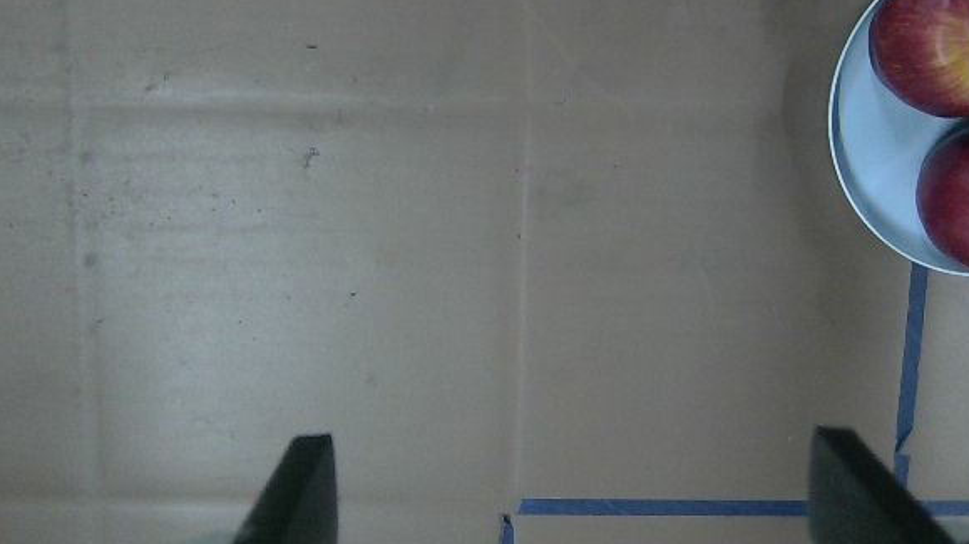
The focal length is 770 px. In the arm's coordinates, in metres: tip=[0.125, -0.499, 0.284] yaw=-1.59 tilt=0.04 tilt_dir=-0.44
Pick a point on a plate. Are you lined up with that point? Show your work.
Plate: pixel (881, 136)
Spot straight below the gripper: (526, 242)
Gap right in the picture ≈ 0.200 m
Gap up in the picture ≈ 0.057 m
Picture right, in the arm's axes = (cos(yaw), sin(yaw)) = (cos(-1.59), sin(-1.59)) = (-0.019, -1.000)
Picture up, in the arm's axes = (-sin(yaw), cos(yaw)) = (1.000, -0.019)
Move = gap right × picture right + gap up × picture up = 0.200 × (-0.019, -1.000) + 0.057 × (1.000, -0.019) = (0.053, -0.201) m
Target = tip + move = (0.125, -0.499) + (0.053, -0.201) = (0.178, -0.700) m
Length of the move = √(0.053² + (-0.201)²) = 0.208 m
Lined up (within 0.02 m)? 0.208 ≥ 0.02, so no
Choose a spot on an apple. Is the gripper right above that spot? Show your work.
Apple: pixel (954, 35)
Spot straight below the gripper: (526, 242)
Gap right in the picture ≈ 0.203 m
Gap up in the picture ≈ 0.106 m
Picture right, in the arm's axes = (cos(yaw), sin(yaw)) = (cos(-1.59), sin(-1.59)) = (-0.019, -1.000)
Picture up, in the arm's axes = (-sin(yaw), cos(yaw)) = (1.000, -0.019)
Move = gap right × picture right + gap up × picture up = 0.203 × (-0.019, -1.000) + 0.106 × (1.000, -0.019) = (0.102, -0.205) m
Target = tip + move = (0.125, -0.499) + (0.102, -0.205) = (0.227, -0.704) m
Length of the move = √(0.102² + (-0.205)²) = 0.229 m
Lined up (within 0.02 m)? 0.229 ≥ 0.02, so no
